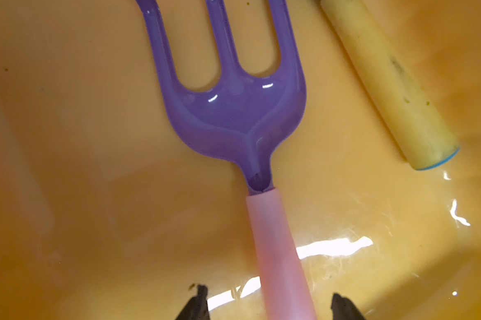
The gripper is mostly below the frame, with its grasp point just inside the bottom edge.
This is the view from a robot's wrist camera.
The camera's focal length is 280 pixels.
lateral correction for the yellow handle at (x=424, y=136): Right.
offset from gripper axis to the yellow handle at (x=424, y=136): 8.0 centimetres right, 3.4 centimetres up.
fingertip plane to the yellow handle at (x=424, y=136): 6.8 centimetres.
